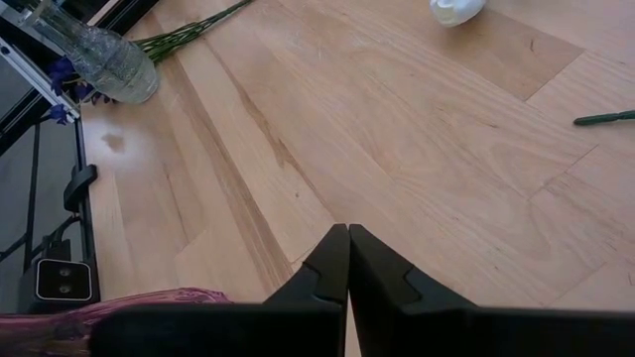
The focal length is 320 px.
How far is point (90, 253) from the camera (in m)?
0.340
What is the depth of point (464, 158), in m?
0.204
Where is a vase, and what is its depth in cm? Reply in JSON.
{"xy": [113, 64], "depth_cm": 37.1}
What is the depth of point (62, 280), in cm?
28.7
